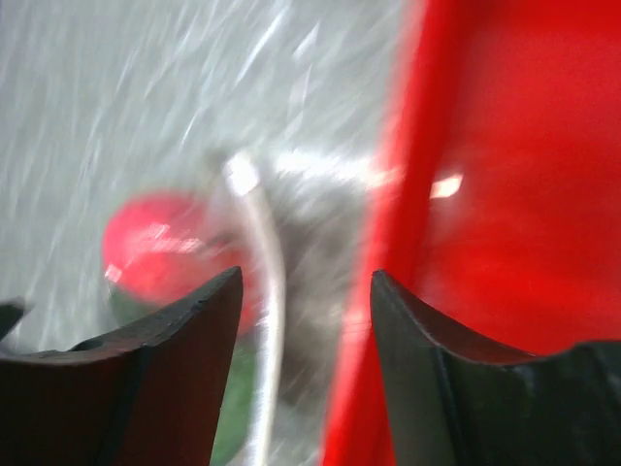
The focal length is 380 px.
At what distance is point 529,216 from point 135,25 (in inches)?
17.80

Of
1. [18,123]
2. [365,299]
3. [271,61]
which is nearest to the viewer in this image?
[365,299]

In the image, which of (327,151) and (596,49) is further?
(327,151)

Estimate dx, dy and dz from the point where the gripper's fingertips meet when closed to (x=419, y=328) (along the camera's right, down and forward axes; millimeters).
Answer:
(29, 4, -62)

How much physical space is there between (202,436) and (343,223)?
24.0 centimetres

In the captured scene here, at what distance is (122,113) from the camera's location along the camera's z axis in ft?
1.442

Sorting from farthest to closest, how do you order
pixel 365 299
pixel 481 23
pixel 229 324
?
pixel 481 23 > pixel 365 299 > pixel 229 324

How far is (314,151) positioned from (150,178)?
20.0 centimetres

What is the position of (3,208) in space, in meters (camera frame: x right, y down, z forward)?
(-0.452, -0.033, 0.542)

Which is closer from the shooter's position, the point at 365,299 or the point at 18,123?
the point at 365,299

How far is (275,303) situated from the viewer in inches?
14.06

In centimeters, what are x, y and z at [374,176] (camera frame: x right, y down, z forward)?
(4.7, -4.6, 31.8)

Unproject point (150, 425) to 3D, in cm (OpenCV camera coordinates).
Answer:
(-3.2, 3.8, 7.3)

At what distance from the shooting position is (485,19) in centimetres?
27.7

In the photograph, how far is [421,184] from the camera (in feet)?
0.947

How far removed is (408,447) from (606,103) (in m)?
0.269

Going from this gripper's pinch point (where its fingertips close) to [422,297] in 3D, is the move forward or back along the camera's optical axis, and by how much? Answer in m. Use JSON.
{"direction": "forward", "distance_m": 0.149}

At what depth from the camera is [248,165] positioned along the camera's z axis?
368mm

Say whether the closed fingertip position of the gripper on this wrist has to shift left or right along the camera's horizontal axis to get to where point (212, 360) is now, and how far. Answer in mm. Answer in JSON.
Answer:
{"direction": "left", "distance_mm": 26}

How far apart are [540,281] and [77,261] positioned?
0.505 meters

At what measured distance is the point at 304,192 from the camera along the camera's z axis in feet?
1.130

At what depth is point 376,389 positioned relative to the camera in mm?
294

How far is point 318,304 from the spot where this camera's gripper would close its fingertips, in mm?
196

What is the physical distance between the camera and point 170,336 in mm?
83

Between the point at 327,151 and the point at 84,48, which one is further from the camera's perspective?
the point at 84,48

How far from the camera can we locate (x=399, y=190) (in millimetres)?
241

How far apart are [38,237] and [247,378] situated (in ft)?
1.194
